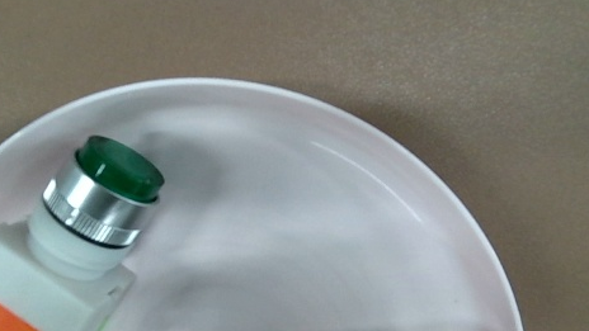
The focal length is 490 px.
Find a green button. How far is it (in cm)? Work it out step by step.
Position in the image: (117, 168)
Edges: (79, 149), (158, 188)
Apparent span = √((158 − 79)² + (188 − 149)²) = 88 px
Real span ≈ 2.2 cm
Depth = focal length × real span ÷ apparent span = 490 × 2.2 ÷ 88 = 12.2 cm
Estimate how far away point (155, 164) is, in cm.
14.7
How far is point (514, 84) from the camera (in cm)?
14.4
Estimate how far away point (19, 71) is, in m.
0.147
